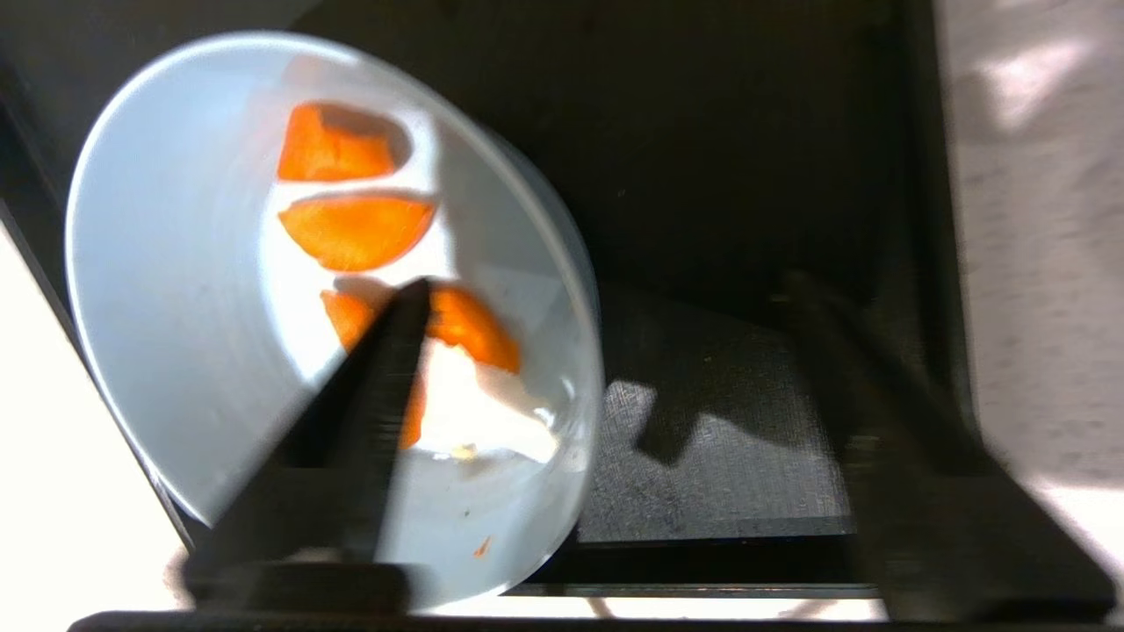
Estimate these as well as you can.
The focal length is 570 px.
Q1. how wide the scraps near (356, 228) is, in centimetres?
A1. Width-wise, the scraps near (356, 228) comes in at 2 centimetres.

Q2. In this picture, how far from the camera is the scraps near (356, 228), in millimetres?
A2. The distance from the camera to the scraps near (356, 228) is 128 millimetres.

